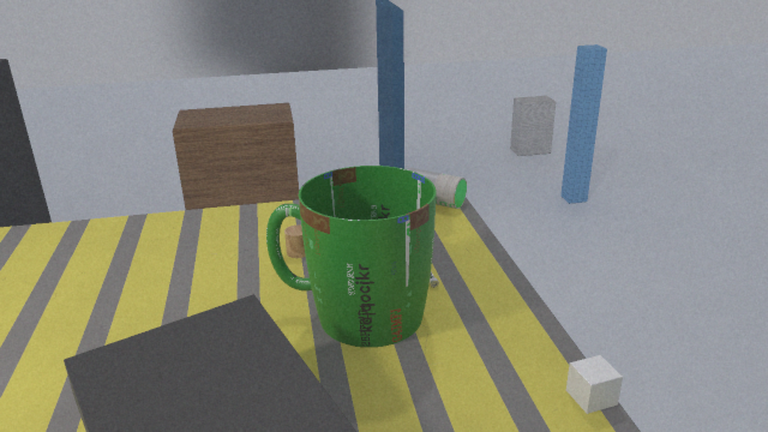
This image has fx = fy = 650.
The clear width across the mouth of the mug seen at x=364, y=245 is 9.3 cm.
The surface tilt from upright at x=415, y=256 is 3°.
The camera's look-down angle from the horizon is 26°.
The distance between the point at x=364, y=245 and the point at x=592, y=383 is 16.3 cm.
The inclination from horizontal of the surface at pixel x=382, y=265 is 87°.
